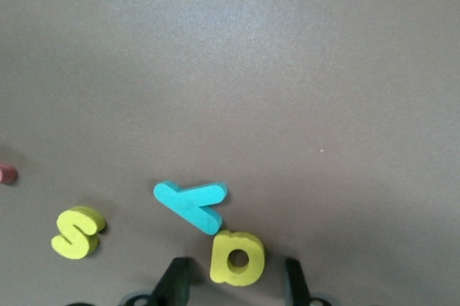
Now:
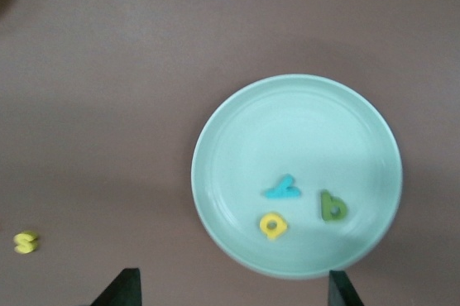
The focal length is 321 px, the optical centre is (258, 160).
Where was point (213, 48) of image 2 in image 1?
out of view
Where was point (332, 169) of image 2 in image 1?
out of view
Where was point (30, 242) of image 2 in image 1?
[86, 238]
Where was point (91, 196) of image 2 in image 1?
[273, 173]
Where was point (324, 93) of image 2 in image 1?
out of view
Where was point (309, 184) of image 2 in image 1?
out of view
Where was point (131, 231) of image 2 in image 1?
[336, 278]
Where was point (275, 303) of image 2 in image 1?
out of view
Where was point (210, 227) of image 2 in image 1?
out of view
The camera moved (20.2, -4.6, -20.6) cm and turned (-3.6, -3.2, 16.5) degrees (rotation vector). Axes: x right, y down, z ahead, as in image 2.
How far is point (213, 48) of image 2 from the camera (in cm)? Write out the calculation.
Same point in image 1: out of view, so can't triangulate
Depth: about 31.3 cm
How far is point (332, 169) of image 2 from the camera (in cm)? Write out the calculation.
Same point in image 1: out of view, so can't triangulate
Depth: about 32.1 cm
